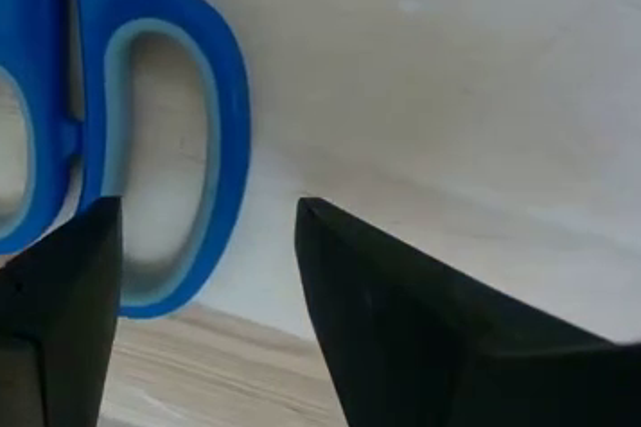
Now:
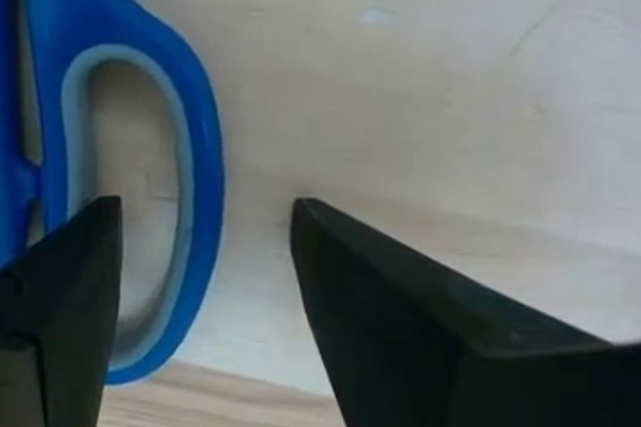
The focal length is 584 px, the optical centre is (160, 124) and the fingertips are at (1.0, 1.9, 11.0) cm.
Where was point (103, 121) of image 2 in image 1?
[143, 86]
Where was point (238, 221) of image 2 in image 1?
[260, 185]
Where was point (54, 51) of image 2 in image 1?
[99, 20]
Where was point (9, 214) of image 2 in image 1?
[53, 166]
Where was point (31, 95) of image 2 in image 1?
[77, 58]
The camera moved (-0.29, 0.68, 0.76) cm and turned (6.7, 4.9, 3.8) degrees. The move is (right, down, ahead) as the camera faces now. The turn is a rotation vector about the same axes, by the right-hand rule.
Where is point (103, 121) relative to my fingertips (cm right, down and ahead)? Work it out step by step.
Match in image 1: (143, 86)
Lens distortion: small
Corrected for the turn = (143, 86) rotated by (-6.7, -4.9, -3.8) degrees = (93, 157)
Disparity in y = 157 - 121 = 36 px
Pixels from centre = 157 - 124 = 33 px
Depth = (focal length * move down - pixels from centre * move ahead) / disparity = (584 * 0.68 - 33 * 0.76) / 36 = (397.12 - 25.08) / 36 = 372.04 / 36 = 10.3 cm
Right of the camera = (x - centre x) * depth / focal length = (103 - 160) * 10.3 / 584 = -1.0 cm
Down from the camera = (y - centre y) * depth / focal length = (121 - 124) * 10.3 / 584 = -0.1 cm
Offset = (right, down, depth) - fingertips = (-1.0, -0.1, 10.3) - (1.0, 1.9, 11.0) = (-2.0, -2.0, -0.7) cm
Is that point where the fingertips would close? no
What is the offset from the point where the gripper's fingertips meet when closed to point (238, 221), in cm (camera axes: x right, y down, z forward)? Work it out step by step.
Match in image 1: (260, 185)
Lens distortion: small
Corrected for the turn = (260, 185) rotated by (-6.7, -4.9, -3.8) degrees = (217, 249)
Disparity in y = 249 - 221 = 28 px
Pixels from centre = 249 - 124 = 125 px
Depth = (focal length * move down - pixels from centre * move ahead) / disparity = (584 * 0.68 - 125 * 0.76) / 28 = (397.12 - 95) / 28 = 302.12 / 28 = 10.8 cm
Right of the camera = (x - centre x) * depth / focal length = (238 - 160) * 10.8 / 584 = 1.4 cm
Down from the camera = (y - centre y) * depth / focal length = (221 - 124) * 10.8 / 584 = 1.8 cm
Offset = (right, down, depth) - fingertips = (1.4, 1.8, 10.8) - (1.0, 1.9, 11.0) = (0.4, -0.1, -0.2) cm
Is that point where the fingertips would close? yes
